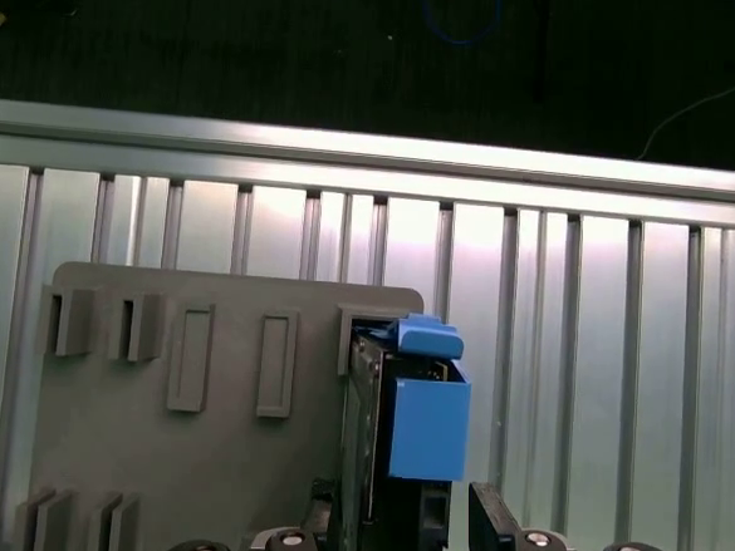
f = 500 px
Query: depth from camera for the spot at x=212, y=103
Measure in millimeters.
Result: It's 1094 millimeters away.
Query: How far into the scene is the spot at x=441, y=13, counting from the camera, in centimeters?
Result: About 113.9 centimeters from the camera.
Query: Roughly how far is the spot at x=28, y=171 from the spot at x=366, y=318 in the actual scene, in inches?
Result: It comes to 8.2 inches.
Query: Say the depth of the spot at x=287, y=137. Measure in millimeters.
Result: About 292 millimeters.
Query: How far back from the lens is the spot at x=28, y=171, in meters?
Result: It's 0.282 meters away.
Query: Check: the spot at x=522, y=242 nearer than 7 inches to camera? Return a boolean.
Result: false
